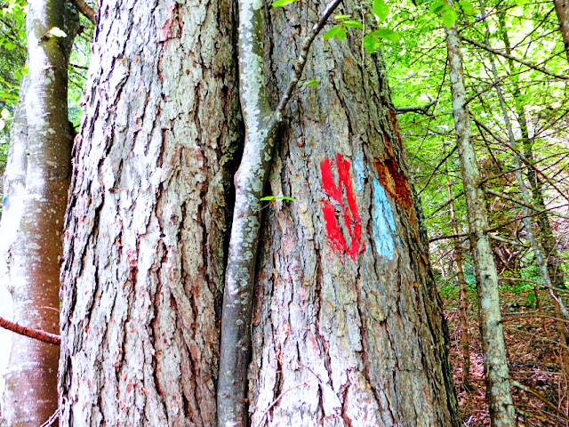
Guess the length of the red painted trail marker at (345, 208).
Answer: 19.5 centimetres
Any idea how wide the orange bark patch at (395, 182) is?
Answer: 4.9 centimetres
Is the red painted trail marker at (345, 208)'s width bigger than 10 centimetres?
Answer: no
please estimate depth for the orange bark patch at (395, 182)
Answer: 85.3 centimetres
